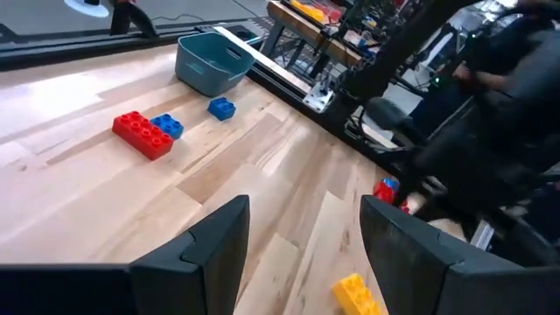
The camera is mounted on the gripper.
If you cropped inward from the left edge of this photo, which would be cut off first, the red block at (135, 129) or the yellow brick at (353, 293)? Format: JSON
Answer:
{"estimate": "the red block"}
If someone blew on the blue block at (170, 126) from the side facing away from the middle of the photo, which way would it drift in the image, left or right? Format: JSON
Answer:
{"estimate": "right"}
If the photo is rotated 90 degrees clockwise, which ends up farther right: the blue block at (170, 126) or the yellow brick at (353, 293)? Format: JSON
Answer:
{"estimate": "the blue block"}
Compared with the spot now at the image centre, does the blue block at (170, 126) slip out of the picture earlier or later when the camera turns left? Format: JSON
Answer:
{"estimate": "later"}
